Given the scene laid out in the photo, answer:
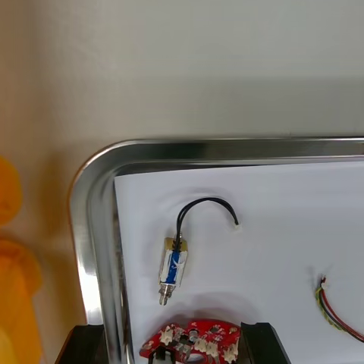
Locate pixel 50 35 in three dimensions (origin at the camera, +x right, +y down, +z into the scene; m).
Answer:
(-0.068, -0.076, 0.154)

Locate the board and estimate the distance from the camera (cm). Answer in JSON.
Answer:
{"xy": [193, 348], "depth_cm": 23.0}

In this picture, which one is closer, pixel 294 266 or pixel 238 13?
pixel 238 13

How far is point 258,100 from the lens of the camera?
18.0cm

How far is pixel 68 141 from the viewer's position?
0.17 metres

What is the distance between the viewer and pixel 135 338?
23.0 cm

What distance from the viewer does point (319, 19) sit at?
0.17m

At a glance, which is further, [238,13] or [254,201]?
[254,201]

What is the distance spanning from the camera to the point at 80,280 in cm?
17.2

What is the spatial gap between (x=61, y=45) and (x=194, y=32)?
7.1 centimetres

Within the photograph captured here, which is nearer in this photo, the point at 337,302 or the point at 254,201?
the point at 254,201

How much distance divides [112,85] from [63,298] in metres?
0.15

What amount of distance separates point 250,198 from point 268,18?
0.11 m

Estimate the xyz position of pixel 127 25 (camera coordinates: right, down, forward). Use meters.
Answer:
(-0.028, -0.082, 0.157)

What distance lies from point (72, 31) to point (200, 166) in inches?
3.98

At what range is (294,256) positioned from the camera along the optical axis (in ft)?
0.73

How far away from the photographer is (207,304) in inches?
8.93

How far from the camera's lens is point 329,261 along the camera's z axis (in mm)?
229
